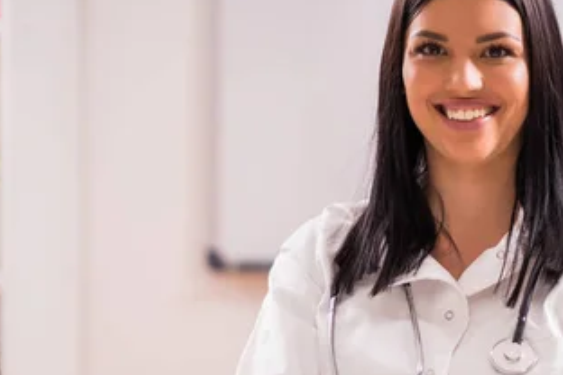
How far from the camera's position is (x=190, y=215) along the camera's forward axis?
3.64 meters

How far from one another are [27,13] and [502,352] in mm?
1796

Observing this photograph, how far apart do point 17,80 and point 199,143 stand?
46 cm

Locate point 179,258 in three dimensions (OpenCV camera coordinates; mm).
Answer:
(-238, 167, 3642)

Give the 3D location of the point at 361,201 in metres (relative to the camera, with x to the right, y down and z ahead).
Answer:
(0.12, 0.02, 2.37)

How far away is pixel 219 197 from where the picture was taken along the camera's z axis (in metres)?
3.62

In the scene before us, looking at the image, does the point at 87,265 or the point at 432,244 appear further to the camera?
the point at 87,265

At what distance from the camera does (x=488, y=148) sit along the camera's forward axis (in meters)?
2.08

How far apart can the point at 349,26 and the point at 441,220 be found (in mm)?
1421

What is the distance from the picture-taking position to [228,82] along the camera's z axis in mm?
3610

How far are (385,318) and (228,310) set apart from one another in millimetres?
1556

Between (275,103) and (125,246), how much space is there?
49 cm

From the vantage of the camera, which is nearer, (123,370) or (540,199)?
(540,199)

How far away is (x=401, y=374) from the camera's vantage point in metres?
2.03

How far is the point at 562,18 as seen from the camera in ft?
11.2

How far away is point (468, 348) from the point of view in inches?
79.9

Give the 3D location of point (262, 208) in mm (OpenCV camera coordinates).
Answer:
(-44, 48, 3587)

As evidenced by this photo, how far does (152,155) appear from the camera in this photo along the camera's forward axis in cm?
365

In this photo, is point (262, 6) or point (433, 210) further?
point (262, 6)

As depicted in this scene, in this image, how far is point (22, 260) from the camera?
3.43m

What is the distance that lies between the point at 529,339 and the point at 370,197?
34 cm
